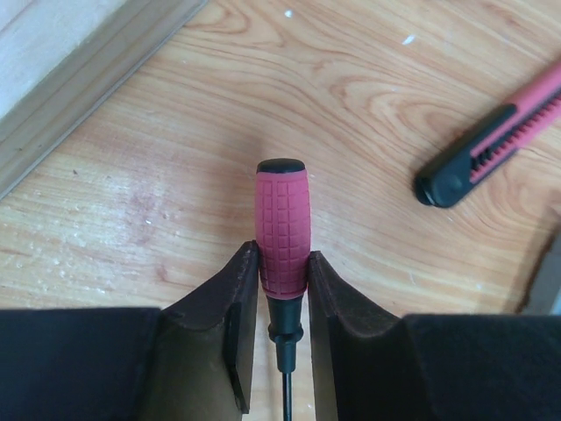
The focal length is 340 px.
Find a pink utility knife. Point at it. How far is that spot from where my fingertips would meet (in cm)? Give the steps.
Where the fingertips would meet: at (284, 256), depth ≈ 14.9 cm
Pink utility knife: at (450, 175), depth ≈ 17.5 cm
Forward = object depth - fingertip depth = 17.5 - 14.9 = 2.6 cm
Right of the fingertips ≈ 8.6 cm
Down from the fingertips ≈ -3.8 cm
Straight-line distance = sqrt(forward^2 + right^2 + down^2) = sqrt(2.6^2 + 8.6^2 + (-3.8)^2) = 9.8 cm
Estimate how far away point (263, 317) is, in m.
0.183
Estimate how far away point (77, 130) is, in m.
0.151
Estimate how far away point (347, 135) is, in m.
0.178
